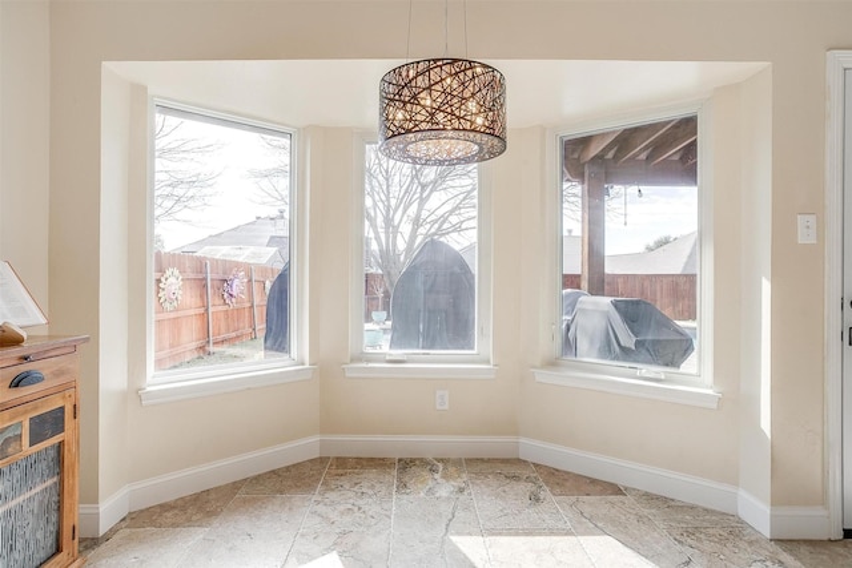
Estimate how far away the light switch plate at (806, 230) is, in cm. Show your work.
Edges: (806, 213), (806, 244)
True span ≈ 14.4 cm
Span in the image = 244 − 213 = 31 px
Focal length ≈ 450 px
Depth = focal length × true span ÷ span in the image = 450 × 14.4 ÷ 31 = 209.0 cm
